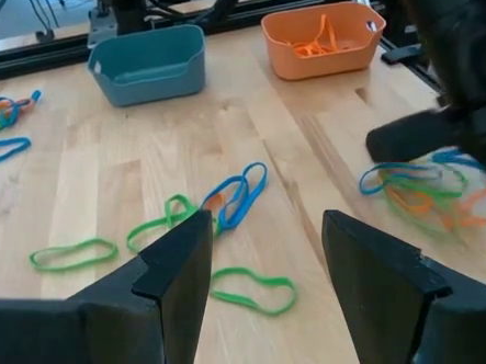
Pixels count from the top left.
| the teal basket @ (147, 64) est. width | 5.6 inches |
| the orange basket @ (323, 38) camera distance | 21.0 inches |
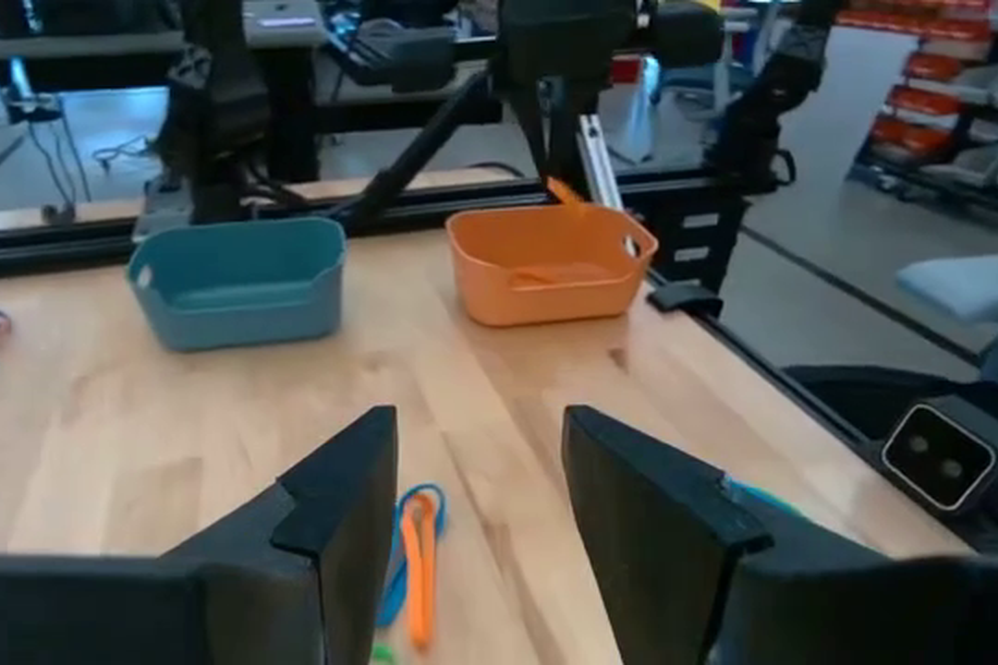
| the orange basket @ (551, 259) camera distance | 21.0 inches |
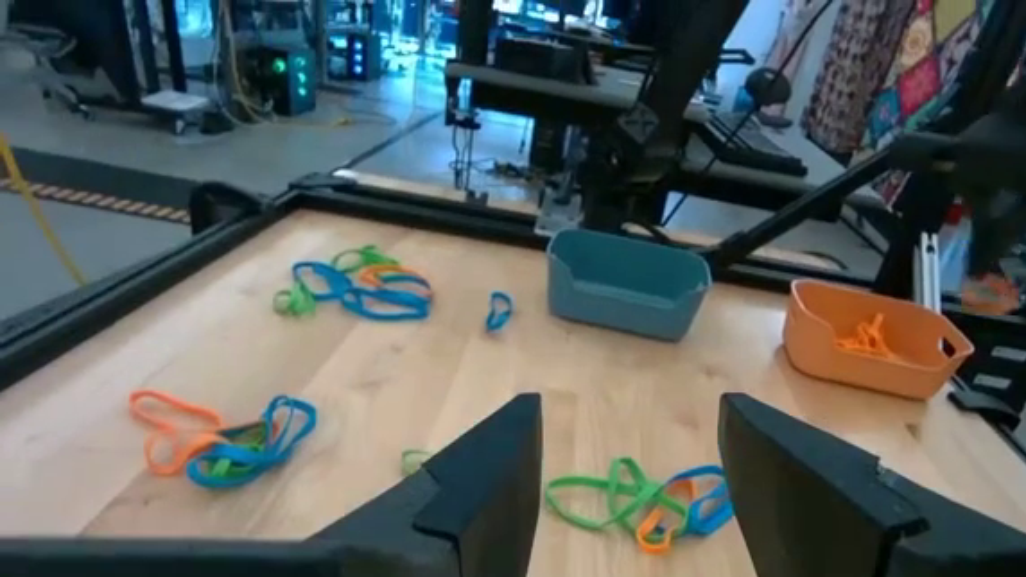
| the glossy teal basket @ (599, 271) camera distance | 24.1 inches |
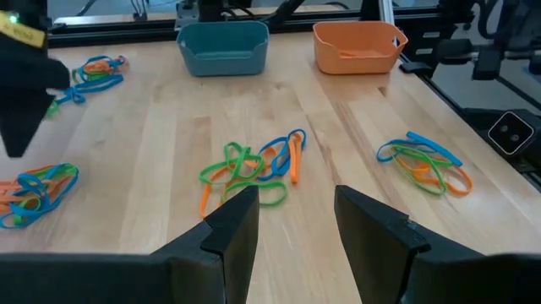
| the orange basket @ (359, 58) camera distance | 18.2 inches |
